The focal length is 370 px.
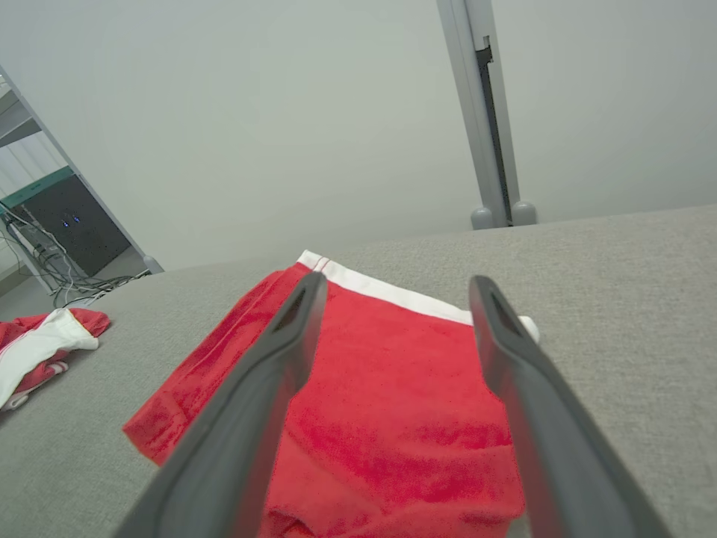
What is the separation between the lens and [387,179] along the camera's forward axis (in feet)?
2.154

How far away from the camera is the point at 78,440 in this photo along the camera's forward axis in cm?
30.7

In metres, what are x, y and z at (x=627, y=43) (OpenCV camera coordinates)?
(0.331, -0.280, 0.402)

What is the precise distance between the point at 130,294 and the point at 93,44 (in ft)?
1.701

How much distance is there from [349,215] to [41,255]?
6.416ft

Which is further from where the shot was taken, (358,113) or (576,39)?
(358,113)

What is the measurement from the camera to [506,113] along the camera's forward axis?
513 mm

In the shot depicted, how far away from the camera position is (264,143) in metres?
0.713

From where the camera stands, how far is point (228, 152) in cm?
76.2

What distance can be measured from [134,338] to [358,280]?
308mm

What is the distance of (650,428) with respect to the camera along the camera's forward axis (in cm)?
14.8

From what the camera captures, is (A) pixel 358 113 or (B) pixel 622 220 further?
(A) pixel 358 113

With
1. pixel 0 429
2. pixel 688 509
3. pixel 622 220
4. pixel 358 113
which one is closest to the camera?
pixel 688 509

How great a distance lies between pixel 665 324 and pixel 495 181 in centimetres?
44.2

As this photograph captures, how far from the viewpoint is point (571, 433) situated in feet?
0.192

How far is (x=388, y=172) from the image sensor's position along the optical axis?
64.8 centimetres

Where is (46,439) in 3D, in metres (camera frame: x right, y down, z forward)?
(-0.262, 0.144, 0.327)

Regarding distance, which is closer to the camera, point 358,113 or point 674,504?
point 674,504

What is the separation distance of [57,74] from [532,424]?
42.98 inches

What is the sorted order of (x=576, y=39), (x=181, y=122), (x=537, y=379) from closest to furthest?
(x=537, y=379)
(x=576, y=39)
(x=181, y=122)

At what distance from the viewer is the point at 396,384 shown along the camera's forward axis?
170mm

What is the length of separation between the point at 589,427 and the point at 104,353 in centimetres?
47.7

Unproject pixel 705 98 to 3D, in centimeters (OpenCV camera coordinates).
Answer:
(43.8, -21.7, 39.7)
